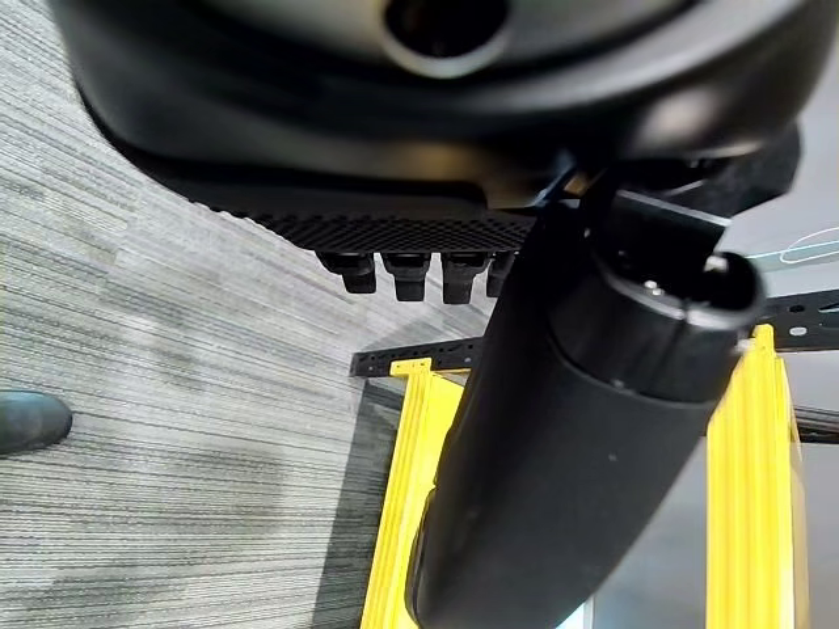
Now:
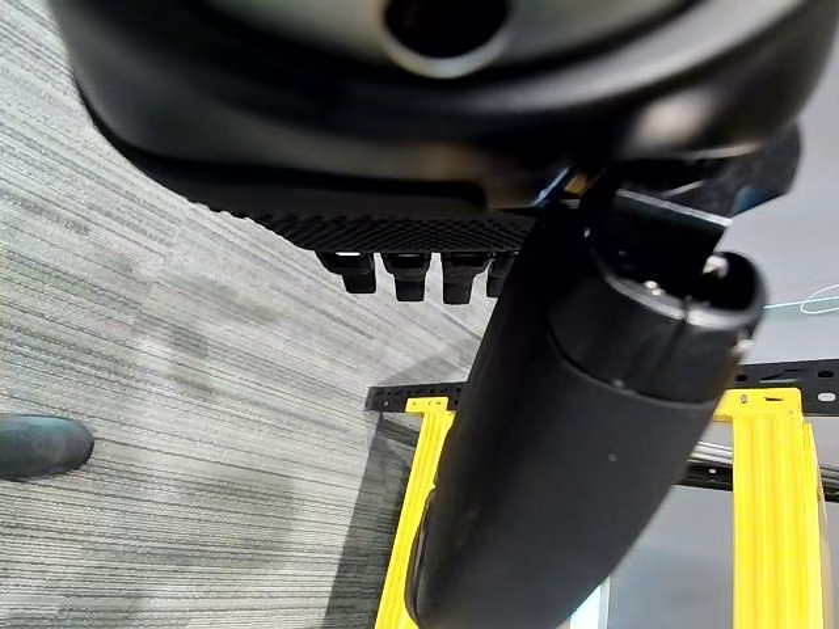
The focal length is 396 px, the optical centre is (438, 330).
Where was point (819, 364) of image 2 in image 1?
[791, 300]
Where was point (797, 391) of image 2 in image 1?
[770, 327]
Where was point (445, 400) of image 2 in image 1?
[428, 361]
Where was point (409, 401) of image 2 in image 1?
[393, 364]
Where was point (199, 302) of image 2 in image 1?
[170, 270]
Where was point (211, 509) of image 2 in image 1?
[200, 478]
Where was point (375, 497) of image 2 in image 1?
[365, 461]
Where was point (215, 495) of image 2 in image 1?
[203, 465]
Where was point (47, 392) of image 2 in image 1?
[18, 367]
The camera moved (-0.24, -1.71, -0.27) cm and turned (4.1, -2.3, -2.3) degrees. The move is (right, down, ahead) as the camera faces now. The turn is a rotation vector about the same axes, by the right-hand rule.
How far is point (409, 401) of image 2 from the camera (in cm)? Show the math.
Same point in image 1: (393, 364)
Lens distortion: small
Without the rotation = (393, 364) rotated by (-4.1, 2.3, 2.3) degrees = (407, 391)
Disparity in y = 391 − 401 = -10 px
Pixels from centre = 391 − 330 = 61 px
Depth = (focal length × move down − pixels from centre × move ahead) / disparity = (396 × (-1.71) − 61 × (-0.27)) / (-10) = (-677.16 − (-16.47)) / (-10) = -660.69 / (-10) = 66.1 cm
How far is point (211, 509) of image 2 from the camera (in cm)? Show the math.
Same point in image 1: (200, 478)
Lens distortion: small
Without the rotation = (200, 478) rotated by (-4.1, 2.3, 2.3) degrees = (208, 498)
Disparity in y = 498 − 509 = -11 px
Pixels from centre = 498 − 330 = 168 px
Depth = (focal length × move down − pixels from centre × move ahead) / disparity = (396 × (-1.71) − 168 × (-0.27)) / (-11) = (-677.16 − (-45.36)) / (-11) = -631.8 / (-11) = 57.4 cm
